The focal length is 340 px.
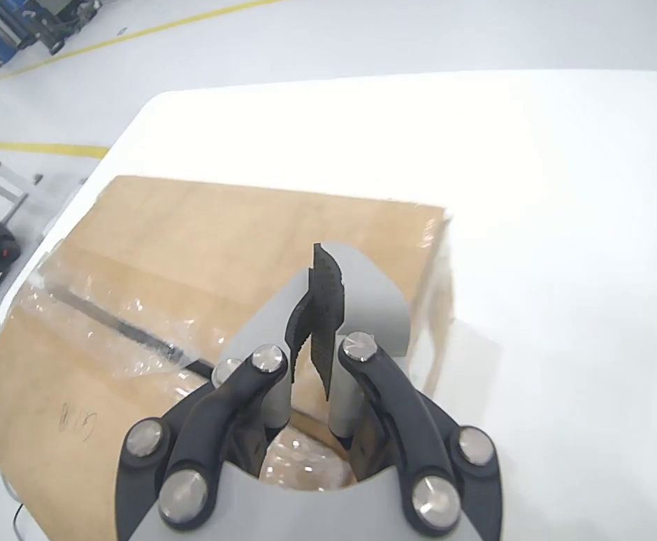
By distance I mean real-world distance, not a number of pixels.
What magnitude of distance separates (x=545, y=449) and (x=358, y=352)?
0.245m

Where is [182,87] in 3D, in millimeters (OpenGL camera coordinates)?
(-958, 1183, -2088)

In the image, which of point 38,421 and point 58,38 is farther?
point 58,38

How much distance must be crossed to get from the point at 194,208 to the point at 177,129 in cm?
50.1

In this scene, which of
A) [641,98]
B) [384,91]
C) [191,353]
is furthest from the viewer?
[384,91]

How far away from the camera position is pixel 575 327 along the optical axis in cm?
26.7

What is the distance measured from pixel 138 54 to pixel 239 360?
3.576 meters

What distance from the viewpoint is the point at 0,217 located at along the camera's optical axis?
2097 mm

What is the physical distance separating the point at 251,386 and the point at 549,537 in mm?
271

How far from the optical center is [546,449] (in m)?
0.241

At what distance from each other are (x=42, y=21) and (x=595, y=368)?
5924 mm

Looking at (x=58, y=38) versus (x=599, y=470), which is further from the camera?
(x=58, y=38)

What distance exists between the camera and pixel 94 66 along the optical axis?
2975 mm

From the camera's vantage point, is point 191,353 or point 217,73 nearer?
point 191,353

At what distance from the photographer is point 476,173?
36.0 cm

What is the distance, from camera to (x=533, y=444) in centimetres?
24.5

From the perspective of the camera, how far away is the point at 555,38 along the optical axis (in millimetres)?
1211

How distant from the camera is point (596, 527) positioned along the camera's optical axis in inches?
8.32

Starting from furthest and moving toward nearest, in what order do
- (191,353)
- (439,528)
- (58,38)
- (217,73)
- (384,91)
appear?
(58,38)
(217,73)
(384,91)
(191,353)
(439,528)

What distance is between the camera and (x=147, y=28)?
114.45 inches

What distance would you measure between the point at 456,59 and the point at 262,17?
4.919ft

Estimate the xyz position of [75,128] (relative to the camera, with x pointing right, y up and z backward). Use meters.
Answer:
(-1.973, 1.105, -2.439)

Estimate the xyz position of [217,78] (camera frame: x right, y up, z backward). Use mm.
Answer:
(-688, 1166, -1972)
